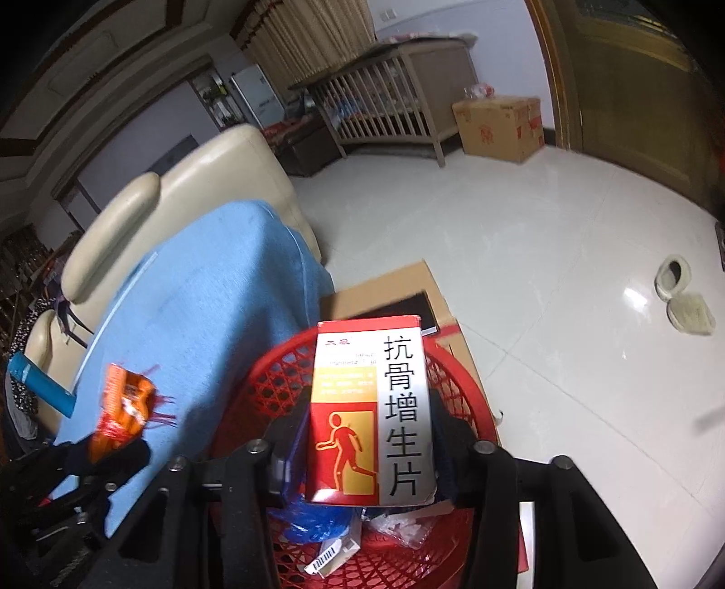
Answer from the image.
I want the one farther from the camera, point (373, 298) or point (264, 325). Point (373, 298)
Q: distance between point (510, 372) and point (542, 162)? 54.9 in
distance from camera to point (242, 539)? 1.6 in
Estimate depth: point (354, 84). 56.8 in
